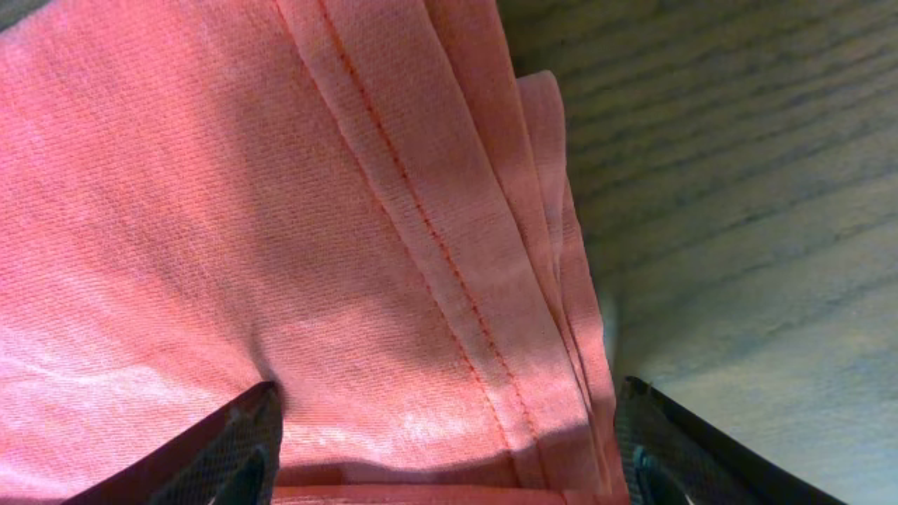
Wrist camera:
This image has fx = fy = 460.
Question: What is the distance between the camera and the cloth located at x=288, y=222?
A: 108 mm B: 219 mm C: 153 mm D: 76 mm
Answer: D

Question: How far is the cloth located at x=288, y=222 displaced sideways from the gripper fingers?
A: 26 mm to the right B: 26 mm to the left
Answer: B

